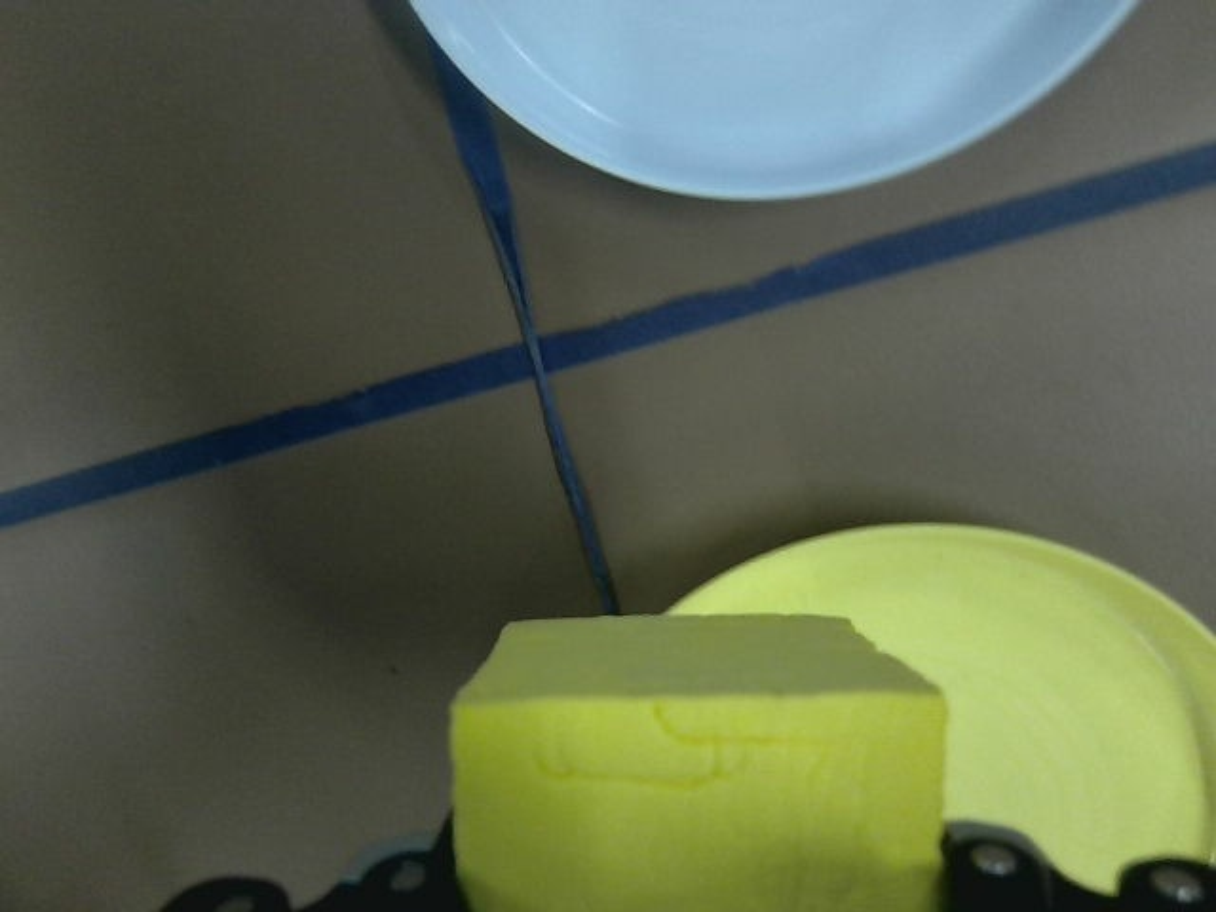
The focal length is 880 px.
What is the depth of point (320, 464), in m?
0.249
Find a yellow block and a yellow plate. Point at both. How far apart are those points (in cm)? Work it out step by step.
Yellow block: pixel (698, 759), depth ≈ 11.2 cm
Yellow plate: pixel (1036, 675), depth ≈ 23.6 cm
Difference across the image ≈ 10.4 cm
Depth difference = 23.6 - 11.2 = 12.4 cm
Total distance = √(difference across the image² + depth difference²) = √(10.4² + 12.4²) = 16.2 cm
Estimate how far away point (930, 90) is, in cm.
21.1
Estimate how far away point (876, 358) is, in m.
0.227
